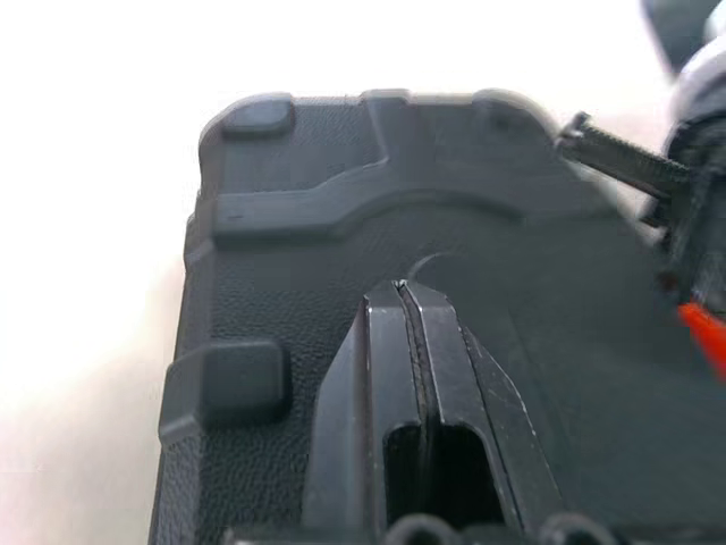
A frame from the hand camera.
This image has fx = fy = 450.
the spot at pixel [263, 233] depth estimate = 11.9 cm.
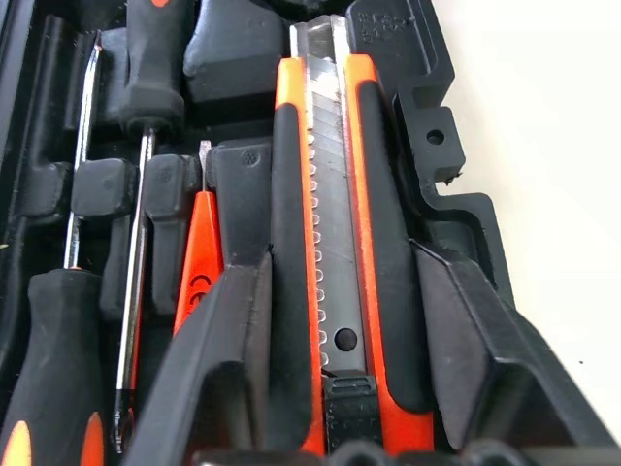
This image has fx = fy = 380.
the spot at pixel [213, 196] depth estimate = 11.6 cm.
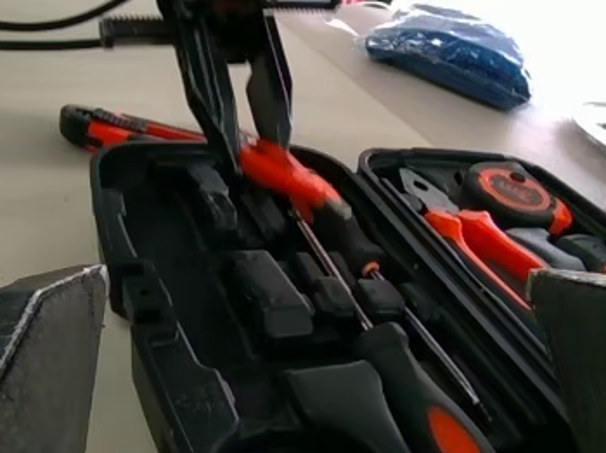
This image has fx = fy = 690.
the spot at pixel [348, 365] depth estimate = 23.6 cm.
